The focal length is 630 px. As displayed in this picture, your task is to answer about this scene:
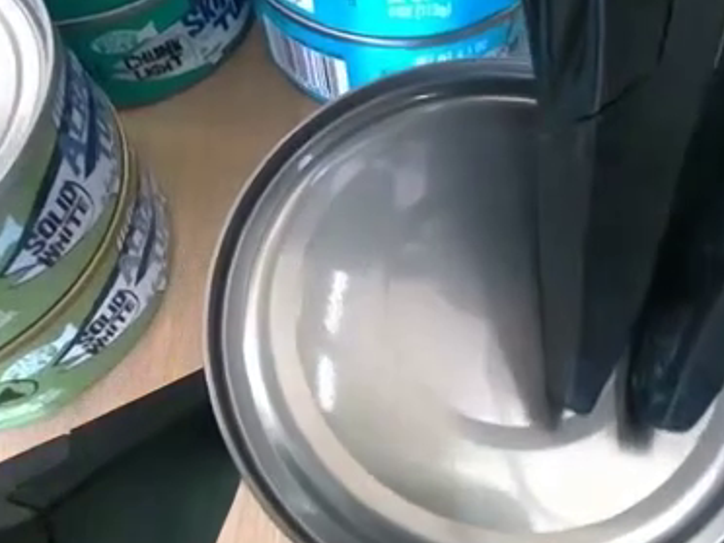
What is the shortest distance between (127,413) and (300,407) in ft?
0.098

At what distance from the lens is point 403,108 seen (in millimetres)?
111

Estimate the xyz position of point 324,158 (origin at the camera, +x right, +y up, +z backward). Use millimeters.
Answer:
(-6, 20, -112)

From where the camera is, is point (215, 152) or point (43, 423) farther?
point (215, 152)

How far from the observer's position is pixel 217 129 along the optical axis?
0.604 ft

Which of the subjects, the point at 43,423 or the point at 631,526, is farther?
the point at 43,423

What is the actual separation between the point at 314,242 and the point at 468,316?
3.0 cm

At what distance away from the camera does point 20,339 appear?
0.125 metres

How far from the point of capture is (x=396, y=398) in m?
0.106

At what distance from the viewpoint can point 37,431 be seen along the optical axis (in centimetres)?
15.1

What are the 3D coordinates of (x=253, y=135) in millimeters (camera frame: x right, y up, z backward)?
(-30, 38, -183)

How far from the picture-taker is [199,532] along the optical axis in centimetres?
9.0

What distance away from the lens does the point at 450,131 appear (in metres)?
0.109

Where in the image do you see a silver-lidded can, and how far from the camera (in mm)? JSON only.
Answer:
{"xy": [378, 362], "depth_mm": 108}

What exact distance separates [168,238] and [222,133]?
0.125ft

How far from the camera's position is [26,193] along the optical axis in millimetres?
111

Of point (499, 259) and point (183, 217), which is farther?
point (183, 217)

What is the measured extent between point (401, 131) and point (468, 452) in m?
0.056

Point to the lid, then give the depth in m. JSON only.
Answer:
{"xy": [475, 440], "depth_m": 0.103}
